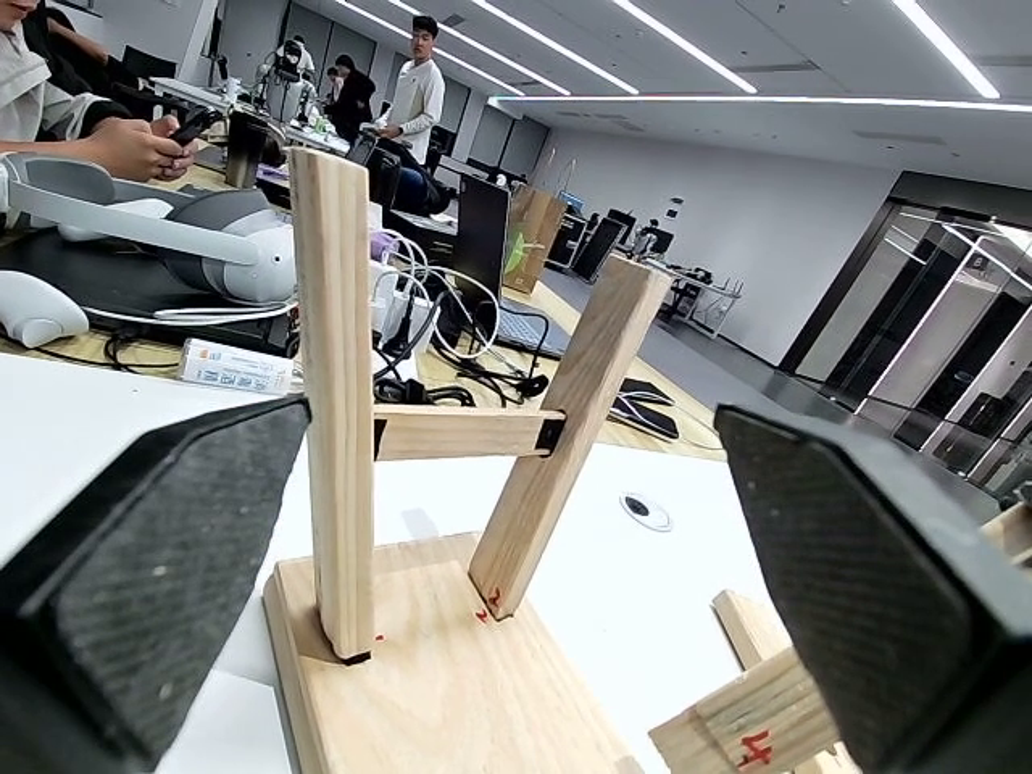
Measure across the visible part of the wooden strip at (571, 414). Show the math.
Real size ≈ 20.2 cm
Edge pixels: (485, 598), (641, 267)
Size in the image = sqrt((641 - 485)^2 + (598 - 267)^2) = 366 px
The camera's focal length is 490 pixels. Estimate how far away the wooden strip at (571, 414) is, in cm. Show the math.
Distance = focal length * real size / size in the image = 490 * 20.2 / 366 = 27.0 cm
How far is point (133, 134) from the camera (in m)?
0.74
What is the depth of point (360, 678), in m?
0.22
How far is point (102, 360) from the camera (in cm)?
39.8
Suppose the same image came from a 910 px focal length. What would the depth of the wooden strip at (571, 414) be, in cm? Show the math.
Distance = focal length * real size / size in the image = 910 * 20.2 / 366 = 50.2 cm
